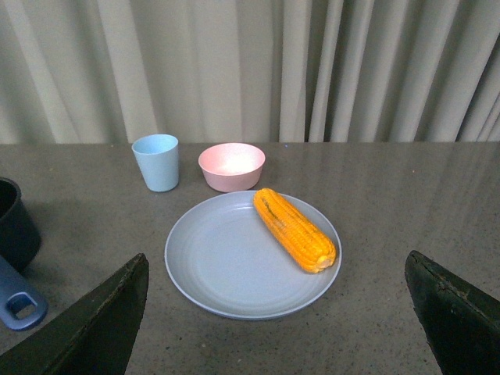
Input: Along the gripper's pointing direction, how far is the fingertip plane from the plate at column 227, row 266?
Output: 0.223 meters
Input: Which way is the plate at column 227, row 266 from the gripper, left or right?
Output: left
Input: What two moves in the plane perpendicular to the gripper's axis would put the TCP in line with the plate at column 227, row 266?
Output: left 0.038 meters, down 0.216 meters
